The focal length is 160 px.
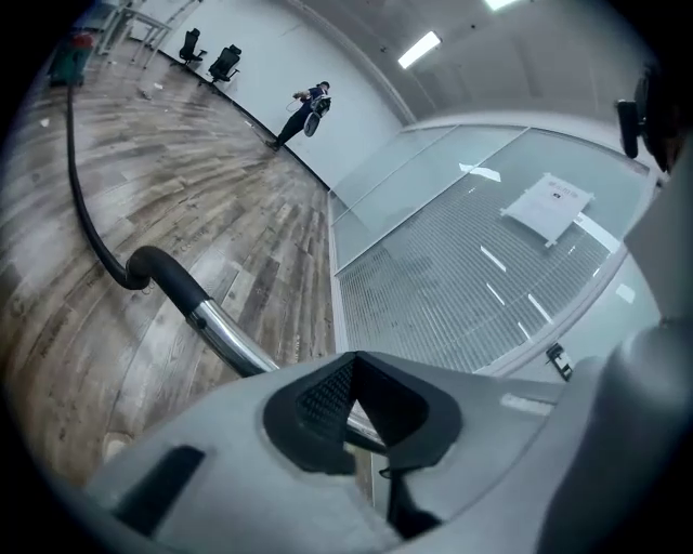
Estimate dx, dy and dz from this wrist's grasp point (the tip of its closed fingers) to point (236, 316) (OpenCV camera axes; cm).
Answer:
(-49.7, 12.5, 49.6)

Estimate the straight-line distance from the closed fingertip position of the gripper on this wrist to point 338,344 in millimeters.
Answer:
978

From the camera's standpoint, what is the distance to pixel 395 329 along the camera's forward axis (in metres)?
0.843

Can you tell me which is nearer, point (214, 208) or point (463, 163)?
point (214, 208)

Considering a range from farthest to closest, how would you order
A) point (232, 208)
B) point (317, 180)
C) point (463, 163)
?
point (317, 180) → point (463, 163) → point (232, 208)

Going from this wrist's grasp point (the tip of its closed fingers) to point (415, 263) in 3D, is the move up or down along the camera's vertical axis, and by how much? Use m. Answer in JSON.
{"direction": "up", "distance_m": 0.124}

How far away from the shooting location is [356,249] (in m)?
1.522

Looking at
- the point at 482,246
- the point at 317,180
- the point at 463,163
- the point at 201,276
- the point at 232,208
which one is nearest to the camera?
the point at 201,276

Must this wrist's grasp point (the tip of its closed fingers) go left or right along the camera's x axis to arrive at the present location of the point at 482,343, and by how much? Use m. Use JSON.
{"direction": "right", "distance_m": 0.517}

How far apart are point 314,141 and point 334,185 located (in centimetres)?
121.2

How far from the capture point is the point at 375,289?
1.104 meters

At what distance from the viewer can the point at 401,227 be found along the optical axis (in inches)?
49.46

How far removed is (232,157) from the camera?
1.240m

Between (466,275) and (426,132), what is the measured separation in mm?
2861

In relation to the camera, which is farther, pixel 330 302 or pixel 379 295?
pixel 330 302

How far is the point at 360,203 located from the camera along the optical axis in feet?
6.897

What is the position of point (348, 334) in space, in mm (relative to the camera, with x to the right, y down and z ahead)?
(-23, 399, 1048)

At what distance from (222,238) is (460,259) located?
50.85 inches

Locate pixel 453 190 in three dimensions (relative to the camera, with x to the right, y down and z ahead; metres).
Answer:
(0.774, -0.642, 1.059)

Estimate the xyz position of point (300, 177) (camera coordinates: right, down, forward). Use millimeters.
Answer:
(-976, -1856, 2804)

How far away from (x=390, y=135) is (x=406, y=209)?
3562mm

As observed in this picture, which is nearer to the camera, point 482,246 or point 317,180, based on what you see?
point 482,246

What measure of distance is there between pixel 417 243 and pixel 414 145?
84.56 inches

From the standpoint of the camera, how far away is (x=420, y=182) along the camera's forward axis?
55.34 inches

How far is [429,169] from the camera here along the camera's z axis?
1.430m

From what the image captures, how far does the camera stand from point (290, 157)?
318.7 cm

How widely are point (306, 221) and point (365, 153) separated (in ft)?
10.122
